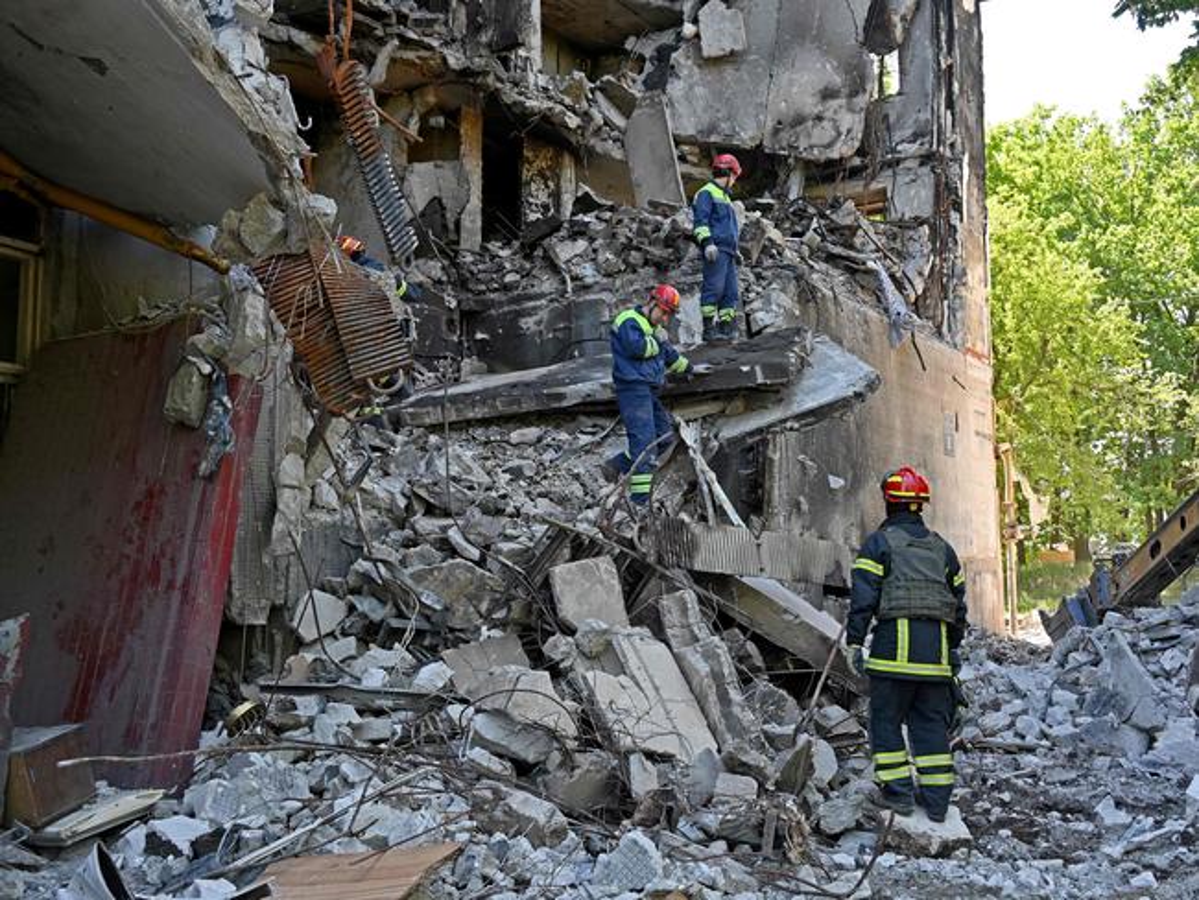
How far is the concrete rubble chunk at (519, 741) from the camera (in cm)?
439.8
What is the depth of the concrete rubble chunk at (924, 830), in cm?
446.9
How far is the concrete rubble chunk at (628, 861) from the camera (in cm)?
353.5
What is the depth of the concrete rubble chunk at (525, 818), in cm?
387.1
